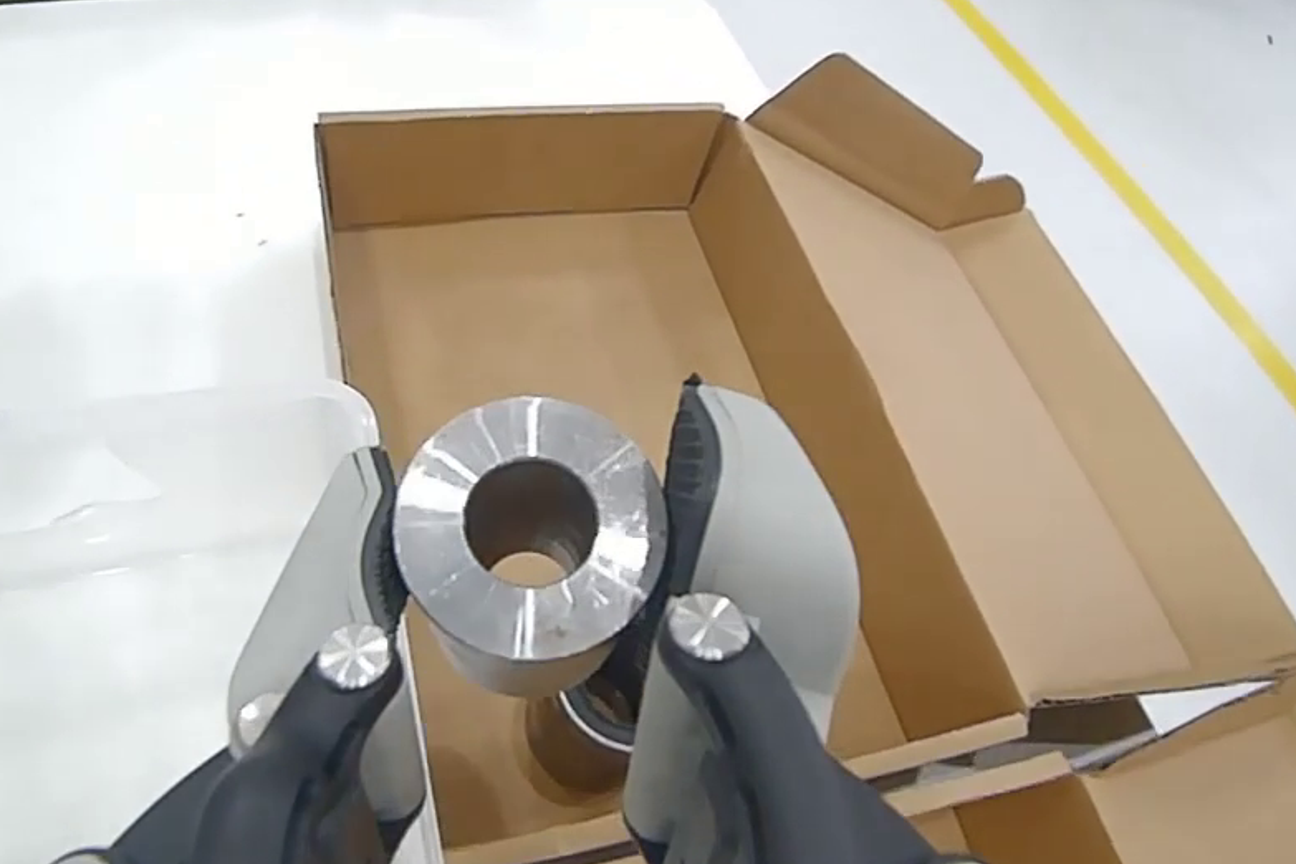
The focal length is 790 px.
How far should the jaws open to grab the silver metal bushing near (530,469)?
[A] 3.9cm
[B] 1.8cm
A
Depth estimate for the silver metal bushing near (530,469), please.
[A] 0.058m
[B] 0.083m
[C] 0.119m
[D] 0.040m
C
